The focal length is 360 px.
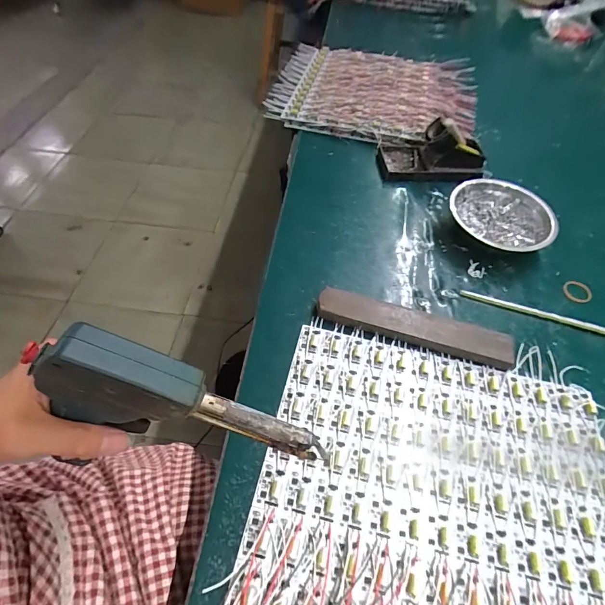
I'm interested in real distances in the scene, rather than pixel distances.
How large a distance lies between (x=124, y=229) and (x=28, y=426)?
1576mm

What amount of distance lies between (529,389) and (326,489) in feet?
0.720

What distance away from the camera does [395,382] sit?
0.354 metres

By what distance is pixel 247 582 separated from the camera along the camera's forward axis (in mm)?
260

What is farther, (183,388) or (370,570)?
(370,570)

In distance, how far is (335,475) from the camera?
0.304 m

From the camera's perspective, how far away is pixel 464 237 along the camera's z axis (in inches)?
18.52

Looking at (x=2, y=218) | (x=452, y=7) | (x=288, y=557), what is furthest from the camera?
(x=2, y=218)

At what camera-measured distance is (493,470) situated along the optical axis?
1.018 feet

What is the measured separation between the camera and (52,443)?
0.221 meters

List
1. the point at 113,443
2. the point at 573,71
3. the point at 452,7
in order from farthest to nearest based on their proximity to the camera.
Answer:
the point at 573,71 → the point at 452,7 → the point at 113,443

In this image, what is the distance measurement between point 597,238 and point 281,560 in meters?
0.537

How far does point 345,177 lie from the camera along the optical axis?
1.756ft

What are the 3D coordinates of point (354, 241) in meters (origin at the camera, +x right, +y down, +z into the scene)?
(0.066, -0.078, 0.466)

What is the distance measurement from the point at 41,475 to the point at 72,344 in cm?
26.7

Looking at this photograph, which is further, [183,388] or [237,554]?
[237,554]

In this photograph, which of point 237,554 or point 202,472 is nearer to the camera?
point 237,554

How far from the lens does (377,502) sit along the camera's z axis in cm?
29.4

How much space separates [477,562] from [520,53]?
3.840ft

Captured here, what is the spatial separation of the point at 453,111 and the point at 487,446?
1.784ft

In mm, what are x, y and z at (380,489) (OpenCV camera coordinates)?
(64, 153, 299)

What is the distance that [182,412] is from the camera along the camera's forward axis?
213 millimetres

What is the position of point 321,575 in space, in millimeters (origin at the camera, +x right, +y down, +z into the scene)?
(13, 199, 265)
